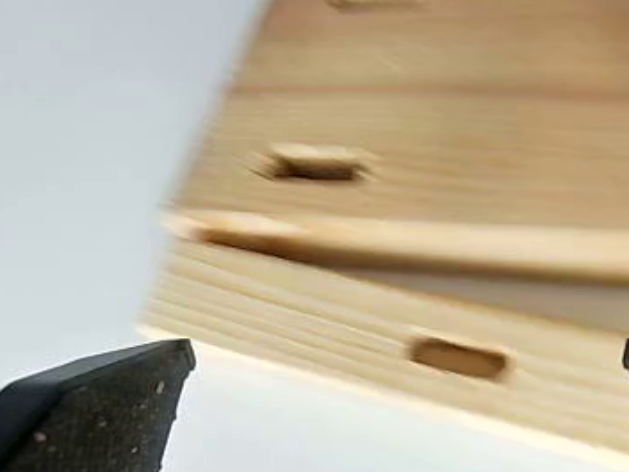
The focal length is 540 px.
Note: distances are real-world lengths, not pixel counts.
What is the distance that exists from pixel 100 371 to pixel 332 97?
0.147m

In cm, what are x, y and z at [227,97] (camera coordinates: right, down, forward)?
(-3.1, -5.0, 21.7)

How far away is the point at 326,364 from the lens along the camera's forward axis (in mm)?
155

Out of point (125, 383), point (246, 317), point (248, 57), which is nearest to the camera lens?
point (125, 383)

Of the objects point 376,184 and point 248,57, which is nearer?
point 376,184

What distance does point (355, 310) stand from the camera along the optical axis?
0.163 metres

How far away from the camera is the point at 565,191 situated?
0.155 m

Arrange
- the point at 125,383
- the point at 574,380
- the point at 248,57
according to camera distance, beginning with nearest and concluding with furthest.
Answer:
the point at 125,383 < the point at 574,380 < the point at 248,57

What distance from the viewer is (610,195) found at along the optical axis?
0.493ft

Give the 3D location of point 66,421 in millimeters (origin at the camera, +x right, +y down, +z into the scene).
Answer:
(-30, 22, 67)

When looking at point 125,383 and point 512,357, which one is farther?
point 512,357

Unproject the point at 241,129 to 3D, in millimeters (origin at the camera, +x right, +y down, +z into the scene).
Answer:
(-25, -37, 207)

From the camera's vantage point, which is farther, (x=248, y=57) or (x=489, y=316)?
(x=248, y=57)

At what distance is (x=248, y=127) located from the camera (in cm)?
20.6

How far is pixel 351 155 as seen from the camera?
0.186 meters

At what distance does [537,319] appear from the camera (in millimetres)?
143

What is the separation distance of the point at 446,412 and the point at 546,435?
27 mm

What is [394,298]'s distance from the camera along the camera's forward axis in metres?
0.161

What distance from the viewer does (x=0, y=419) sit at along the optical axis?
0.065 meters

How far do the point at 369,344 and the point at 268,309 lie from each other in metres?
0.037

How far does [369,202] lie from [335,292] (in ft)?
0.102

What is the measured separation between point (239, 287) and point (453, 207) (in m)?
0.074

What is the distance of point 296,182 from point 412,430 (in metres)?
0.090
